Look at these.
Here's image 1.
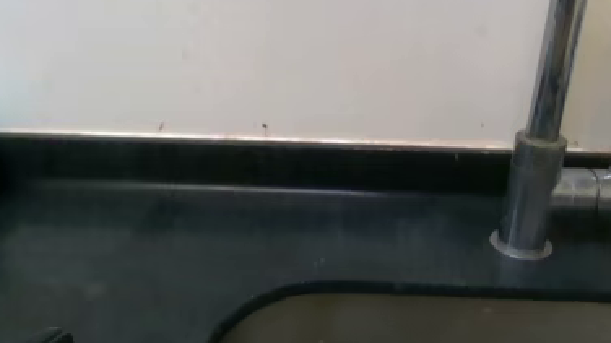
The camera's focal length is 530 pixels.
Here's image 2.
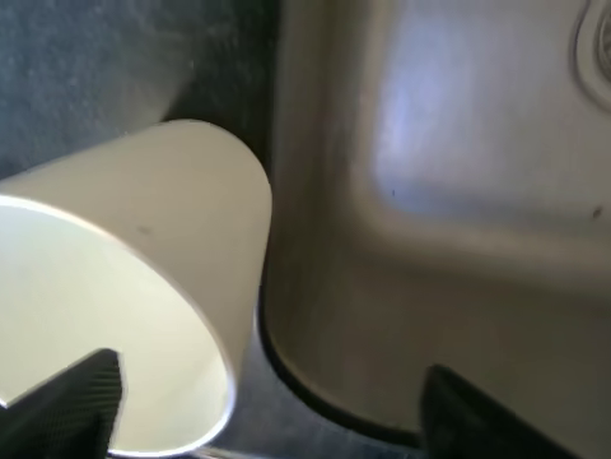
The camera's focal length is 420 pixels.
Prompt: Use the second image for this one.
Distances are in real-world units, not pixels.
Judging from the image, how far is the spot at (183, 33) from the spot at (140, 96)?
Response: approx. 2.8 cm

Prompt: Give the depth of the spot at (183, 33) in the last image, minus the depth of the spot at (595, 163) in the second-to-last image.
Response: -33.6 cm

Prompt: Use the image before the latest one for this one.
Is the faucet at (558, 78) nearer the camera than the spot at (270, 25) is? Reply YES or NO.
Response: YES

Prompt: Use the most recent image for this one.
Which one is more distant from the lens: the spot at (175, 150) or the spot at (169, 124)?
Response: the spot at (169, 124)

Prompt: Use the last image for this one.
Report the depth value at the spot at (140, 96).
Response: approx. 14.5 cm

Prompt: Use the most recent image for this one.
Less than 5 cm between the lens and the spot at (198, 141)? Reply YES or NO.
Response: NO

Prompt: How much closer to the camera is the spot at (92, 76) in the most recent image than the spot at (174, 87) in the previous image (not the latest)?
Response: 36.3 cm

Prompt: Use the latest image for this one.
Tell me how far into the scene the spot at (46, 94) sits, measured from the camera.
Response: approx. 14.9 cm

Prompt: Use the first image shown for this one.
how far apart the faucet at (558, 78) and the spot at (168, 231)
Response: approx. 33.1 cm

